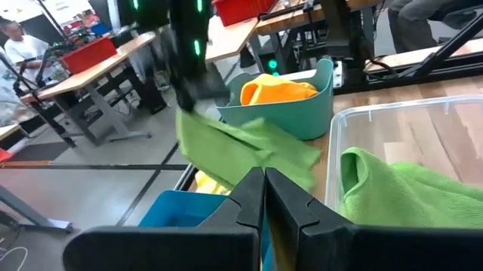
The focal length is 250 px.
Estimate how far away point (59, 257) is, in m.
1.878
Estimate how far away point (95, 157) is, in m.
3.107
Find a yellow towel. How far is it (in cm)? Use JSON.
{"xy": [269, 89], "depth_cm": 55.7}
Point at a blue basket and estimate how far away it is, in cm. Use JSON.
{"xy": [303, 117], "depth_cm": 50.8}
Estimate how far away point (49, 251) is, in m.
1.973
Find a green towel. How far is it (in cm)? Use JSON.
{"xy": [400, 195], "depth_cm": 23.9}
